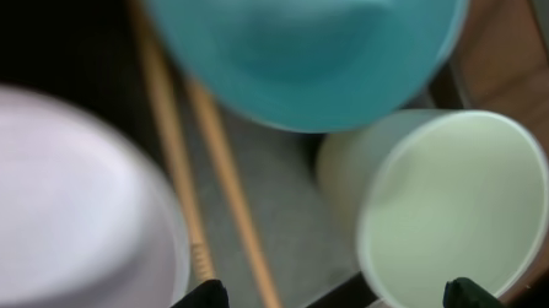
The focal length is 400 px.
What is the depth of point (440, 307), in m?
0.143
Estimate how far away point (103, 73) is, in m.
0.165
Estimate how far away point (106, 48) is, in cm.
16.3
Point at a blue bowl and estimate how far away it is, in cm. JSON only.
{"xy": [310, 22], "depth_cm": 18.6}
